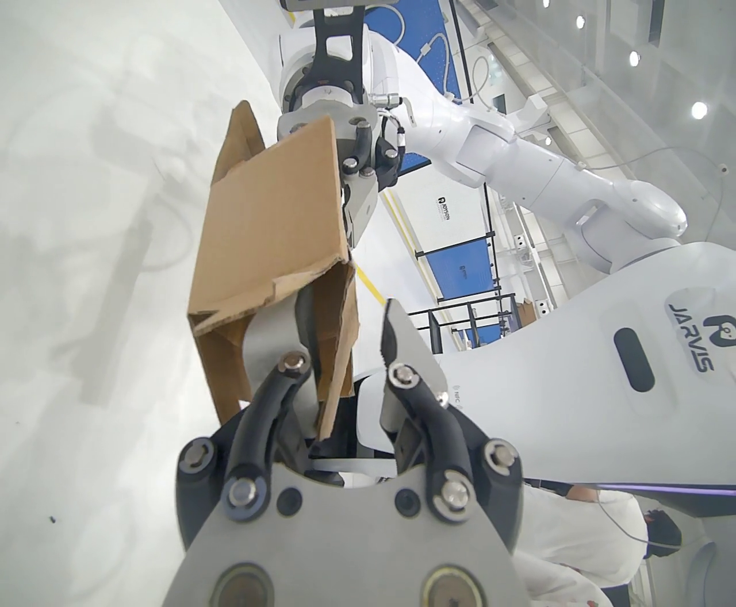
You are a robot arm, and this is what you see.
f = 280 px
Seen from the camera, the surface at (330, 207) lies at a depth of 0.10 m.
Of the two, the carton at (270, 230) and the surface at (118, 56), the farther is the surface at (118, 56).
Along the camera's viewing axis, the surface at (94, 299) is 0.20 m out.
From the lens, the surface at (434, 8) is about 1.93 m away.
